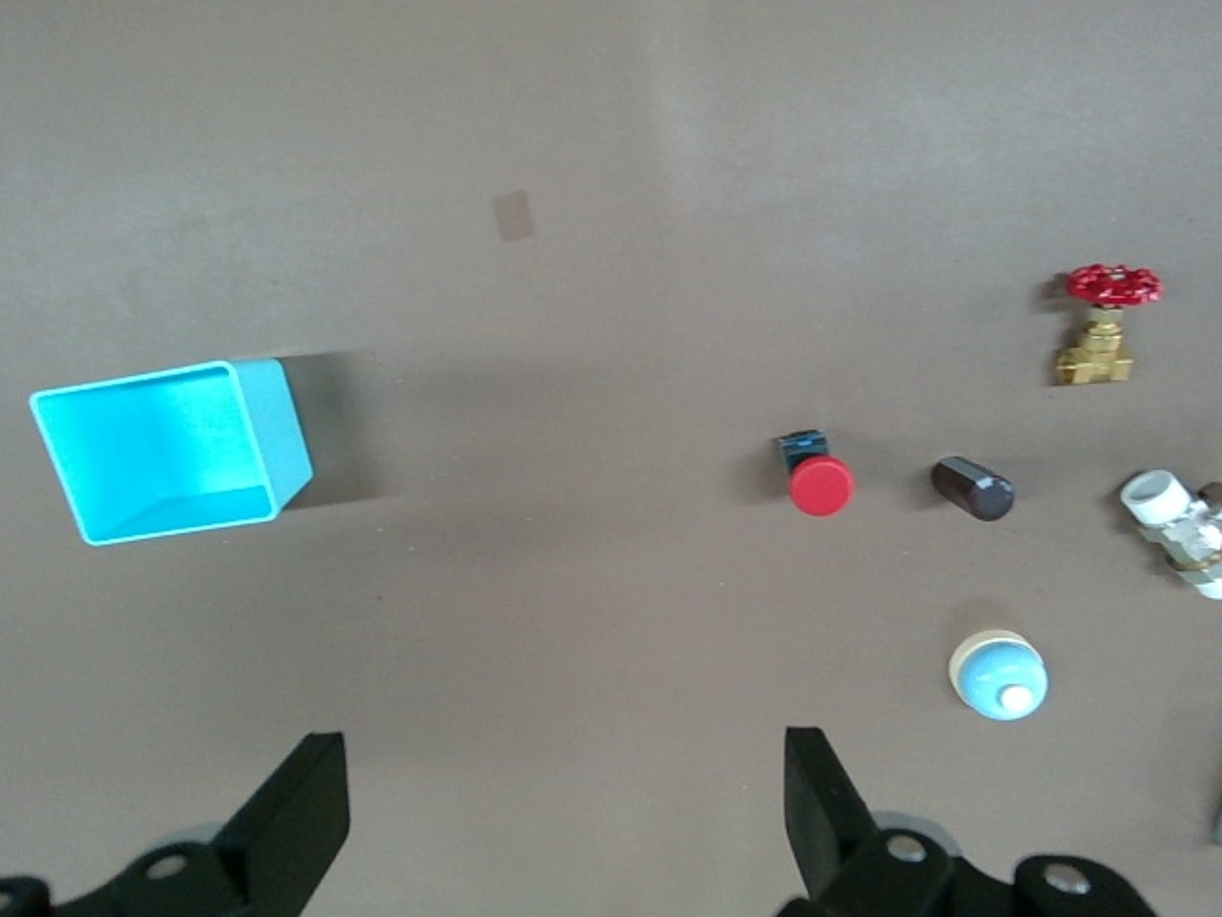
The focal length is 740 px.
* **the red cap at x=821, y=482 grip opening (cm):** 3.8
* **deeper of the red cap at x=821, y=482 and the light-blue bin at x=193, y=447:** light-blue bin
